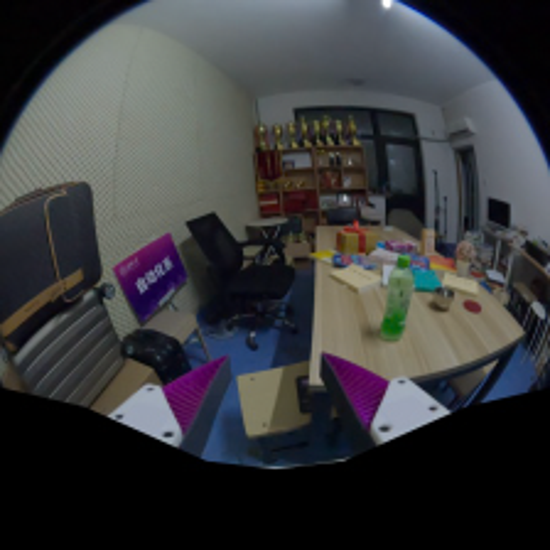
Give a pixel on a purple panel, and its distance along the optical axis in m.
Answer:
[151, 276], 1.248 m
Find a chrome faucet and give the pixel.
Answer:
I can't answer that: there isn't a chrome faucet in the photo.
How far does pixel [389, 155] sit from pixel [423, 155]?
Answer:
0.764 m
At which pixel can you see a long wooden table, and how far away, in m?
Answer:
[344, 332], 0.535 m
